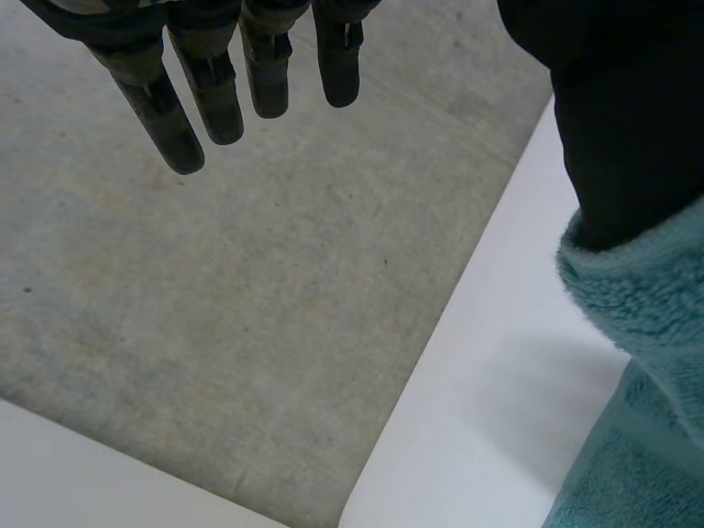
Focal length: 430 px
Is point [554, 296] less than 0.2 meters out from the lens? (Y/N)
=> N.
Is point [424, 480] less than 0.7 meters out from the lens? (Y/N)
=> Y.
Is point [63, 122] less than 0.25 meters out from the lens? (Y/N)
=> N.
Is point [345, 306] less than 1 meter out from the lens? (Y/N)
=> Y.
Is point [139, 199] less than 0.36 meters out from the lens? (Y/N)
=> N.
